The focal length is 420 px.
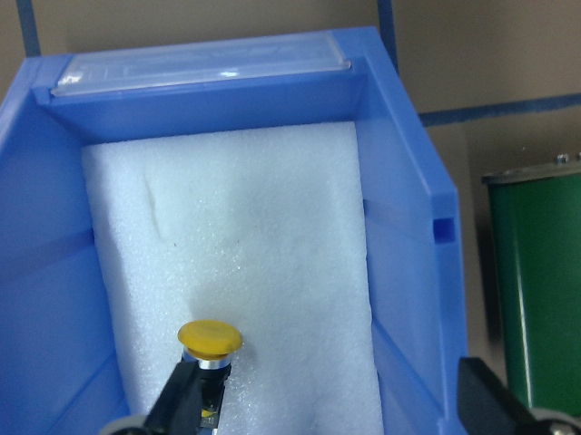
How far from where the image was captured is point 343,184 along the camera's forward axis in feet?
0.883

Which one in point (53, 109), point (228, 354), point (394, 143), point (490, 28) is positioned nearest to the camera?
point (394, 143)

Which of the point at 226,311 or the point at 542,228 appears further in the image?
the point at 226,311

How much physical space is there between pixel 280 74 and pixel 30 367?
18.8 centimetres

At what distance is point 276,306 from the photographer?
0.275 metres

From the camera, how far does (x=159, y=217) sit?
10.45 inches

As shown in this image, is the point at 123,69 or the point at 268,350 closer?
the point at 123,69

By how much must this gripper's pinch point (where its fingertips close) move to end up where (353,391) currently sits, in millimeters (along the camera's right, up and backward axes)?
(28, -59, -124)

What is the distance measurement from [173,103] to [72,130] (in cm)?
6.6

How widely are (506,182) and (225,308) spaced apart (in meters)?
0.185

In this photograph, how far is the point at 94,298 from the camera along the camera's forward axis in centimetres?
25.8

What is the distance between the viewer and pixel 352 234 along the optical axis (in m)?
0.273

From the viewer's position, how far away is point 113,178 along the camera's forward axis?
0.860 feet

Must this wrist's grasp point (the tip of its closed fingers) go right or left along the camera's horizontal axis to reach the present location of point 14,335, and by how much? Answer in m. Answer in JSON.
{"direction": "left", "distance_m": 0.135}

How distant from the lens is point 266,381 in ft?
0.918

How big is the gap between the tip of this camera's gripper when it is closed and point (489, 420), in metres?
0.059

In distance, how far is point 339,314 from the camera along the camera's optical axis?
27.8cm

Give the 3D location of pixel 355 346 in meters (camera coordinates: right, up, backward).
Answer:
(0.042, -0.085, -0.281)

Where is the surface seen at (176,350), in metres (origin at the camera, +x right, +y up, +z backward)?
(-0.076, -0.086, -0.274)

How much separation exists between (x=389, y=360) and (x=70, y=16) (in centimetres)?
29.9

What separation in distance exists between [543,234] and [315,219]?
13.2 cm

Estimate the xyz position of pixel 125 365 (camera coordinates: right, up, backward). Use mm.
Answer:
(-109, -95, -273)

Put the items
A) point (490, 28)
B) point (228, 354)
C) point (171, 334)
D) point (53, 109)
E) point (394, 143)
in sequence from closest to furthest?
1. point (394, 143)
2. point (53, 109)
3. point (228, 354)
4. point (171, 334)
5. point (490, 28)

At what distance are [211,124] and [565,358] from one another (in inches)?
9.92

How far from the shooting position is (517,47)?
297 millimetres

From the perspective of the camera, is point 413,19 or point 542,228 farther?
point 413,19

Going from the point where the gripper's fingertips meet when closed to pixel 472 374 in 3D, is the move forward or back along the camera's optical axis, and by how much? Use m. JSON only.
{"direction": "back", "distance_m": 0.028}
